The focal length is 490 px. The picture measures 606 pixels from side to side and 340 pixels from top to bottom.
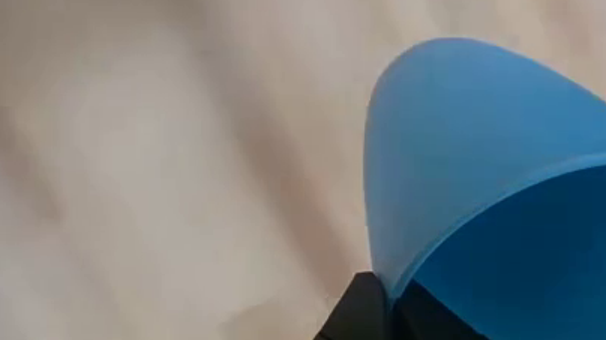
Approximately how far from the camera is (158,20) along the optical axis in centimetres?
29.4

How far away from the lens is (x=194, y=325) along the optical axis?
314 mm

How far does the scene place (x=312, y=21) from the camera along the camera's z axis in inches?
11.56

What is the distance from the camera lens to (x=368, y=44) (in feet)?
0.969

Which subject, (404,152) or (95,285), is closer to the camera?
(404,152)

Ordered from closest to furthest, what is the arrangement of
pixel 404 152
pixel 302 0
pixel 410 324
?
pixel 410 324 < pixel 404 152 < pixel 302 0

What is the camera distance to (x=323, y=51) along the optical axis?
0.296m

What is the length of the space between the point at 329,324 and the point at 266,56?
23.8 centimetres

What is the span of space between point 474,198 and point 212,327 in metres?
0.267

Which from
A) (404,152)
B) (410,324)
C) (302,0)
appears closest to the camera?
(410,324)

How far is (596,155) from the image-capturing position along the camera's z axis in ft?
0.259

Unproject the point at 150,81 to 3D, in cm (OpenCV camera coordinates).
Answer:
(-8.8, -5.1, 29.7)

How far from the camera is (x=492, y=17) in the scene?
29.3 cm

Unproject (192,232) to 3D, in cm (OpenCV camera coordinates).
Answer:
(-6.8, 4.0, 30.8)

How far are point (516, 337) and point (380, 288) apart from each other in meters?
0.062

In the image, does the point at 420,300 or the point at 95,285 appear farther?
the point at 95,285

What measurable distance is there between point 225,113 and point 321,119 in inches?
2.26

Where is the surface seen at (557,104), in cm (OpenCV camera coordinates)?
(5.8, -1.5, 10.7)

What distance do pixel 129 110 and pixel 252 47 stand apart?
3.20 inches

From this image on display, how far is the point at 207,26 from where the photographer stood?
0.965 feet

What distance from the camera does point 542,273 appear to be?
13.8 cm

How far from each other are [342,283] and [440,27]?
171 millimetres
